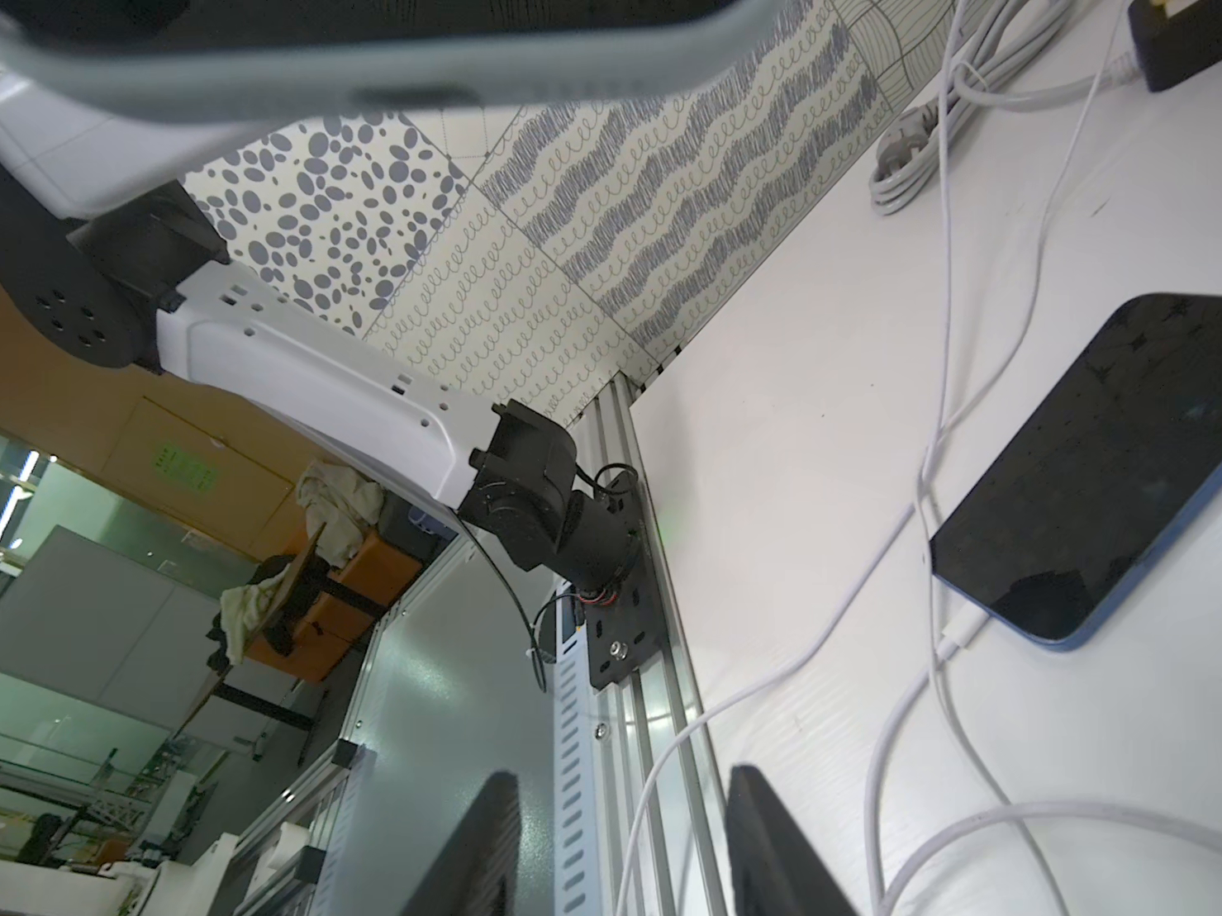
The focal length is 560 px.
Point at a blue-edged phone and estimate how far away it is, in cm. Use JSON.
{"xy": [1191, 369], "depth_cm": 21.8}
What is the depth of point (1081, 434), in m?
0.236
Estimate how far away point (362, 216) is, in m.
0.592
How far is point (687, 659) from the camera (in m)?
0.356
